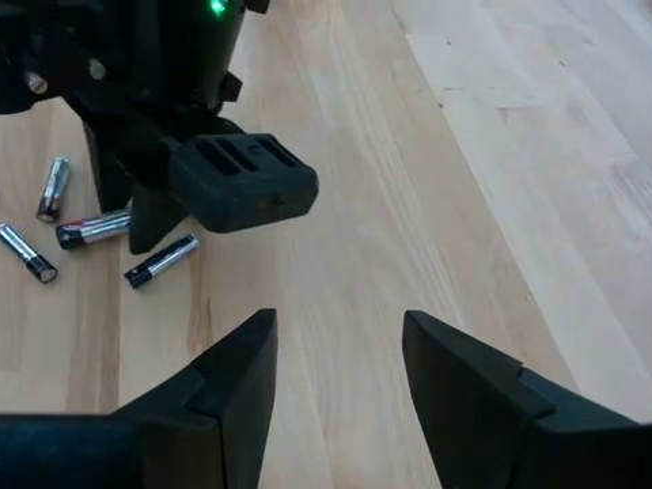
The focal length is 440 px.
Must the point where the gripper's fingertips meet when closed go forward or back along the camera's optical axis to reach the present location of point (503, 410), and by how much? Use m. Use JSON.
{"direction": "back", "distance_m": 0.045}

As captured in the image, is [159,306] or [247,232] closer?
[159,306]

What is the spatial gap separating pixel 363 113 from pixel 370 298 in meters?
0.15

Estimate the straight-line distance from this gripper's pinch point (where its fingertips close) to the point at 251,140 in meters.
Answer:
0.09

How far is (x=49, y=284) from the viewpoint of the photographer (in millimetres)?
228

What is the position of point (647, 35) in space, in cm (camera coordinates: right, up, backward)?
(31.0, 20.2, -44.0)

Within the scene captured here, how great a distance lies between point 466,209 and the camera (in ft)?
0.97

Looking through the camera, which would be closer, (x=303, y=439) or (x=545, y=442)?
(x=545, y=442)

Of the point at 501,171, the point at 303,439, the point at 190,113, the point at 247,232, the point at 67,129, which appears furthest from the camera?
the point at 501,171

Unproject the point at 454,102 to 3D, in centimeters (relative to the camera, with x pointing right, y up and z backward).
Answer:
(10.0, 11.2, -35.0)

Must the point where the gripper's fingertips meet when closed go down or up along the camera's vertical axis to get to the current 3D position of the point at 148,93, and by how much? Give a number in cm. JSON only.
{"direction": "up", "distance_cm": 8.1}

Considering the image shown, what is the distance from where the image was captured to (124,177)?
0.792 feet

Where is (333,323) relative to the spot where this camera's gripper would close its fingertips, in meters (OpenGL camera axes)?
(-0.001, -0.024, -0.131)

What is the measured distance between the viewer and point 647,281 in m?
0.28

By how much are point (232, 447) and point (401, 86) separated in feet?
1.10

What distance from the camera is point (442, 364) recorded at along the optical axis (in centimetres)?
8.3

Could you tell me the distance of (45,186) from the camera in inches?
10.15

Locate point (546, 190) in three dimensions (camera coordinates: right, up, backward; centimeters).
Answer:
(15.3, 3.8, -31.4)

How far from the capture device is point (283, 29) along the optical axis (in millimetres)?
372

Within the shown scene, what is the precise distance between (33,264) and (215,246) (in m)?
0.10

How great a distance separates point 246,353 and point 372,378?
16.3cm

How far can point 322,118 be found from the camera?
0.32m

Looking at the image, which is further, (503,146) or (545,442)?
(503,146)

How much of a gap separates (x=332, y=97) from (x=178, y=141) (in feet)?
0.64

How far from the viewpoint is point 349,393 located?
0.22 m

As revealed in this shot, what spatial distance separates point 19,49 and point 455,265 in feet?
0.77

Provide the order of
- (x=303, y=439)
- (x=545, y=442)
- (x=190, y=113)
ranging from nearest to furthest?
(x=545, y=442) < (x=190, y=113) < (x=303, y=439)
